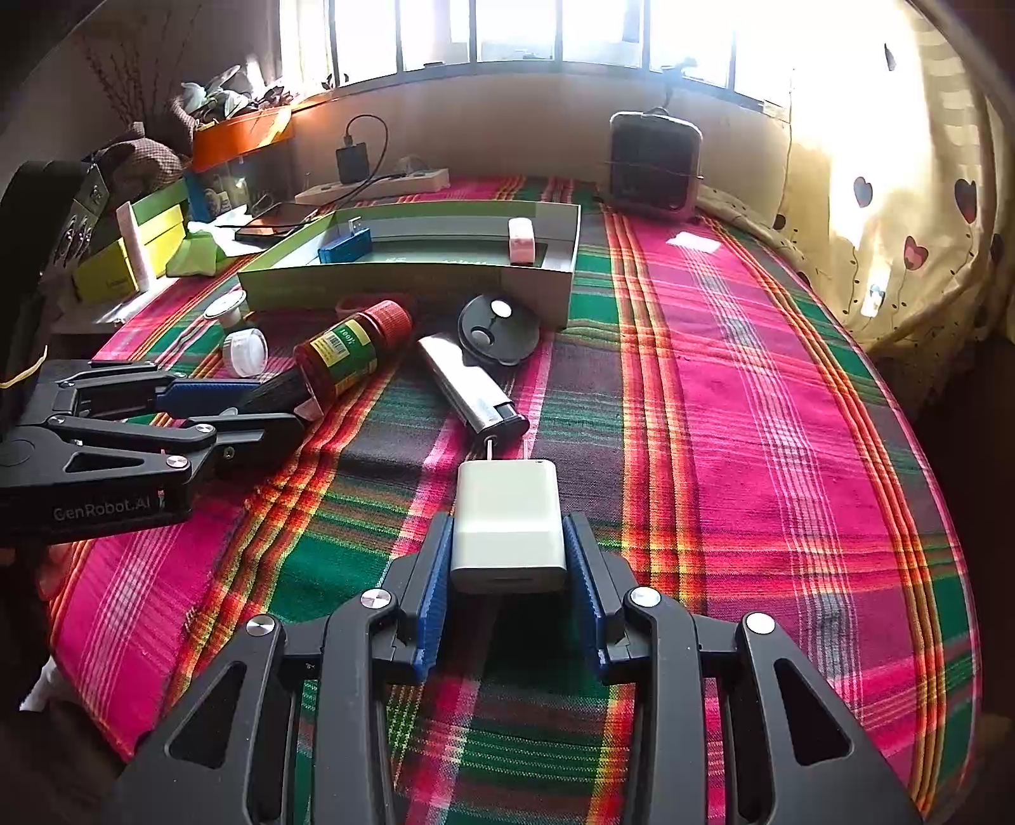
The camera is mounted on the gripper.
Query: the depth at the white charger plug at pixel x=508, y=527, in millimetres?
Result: 109mm
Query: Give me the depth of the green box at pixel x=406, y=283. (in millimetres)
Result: 213mm
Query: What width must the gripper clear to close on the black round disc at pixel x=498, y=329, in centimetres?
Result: 4.0cm
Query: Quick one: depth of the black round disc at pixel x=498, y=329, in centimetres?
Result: 18.8cm
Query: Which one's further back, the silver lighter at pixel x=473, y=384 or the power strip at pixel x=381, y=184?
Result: the power strip
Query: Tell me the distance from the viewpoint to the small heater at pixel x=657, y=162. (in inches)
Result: 13.6in
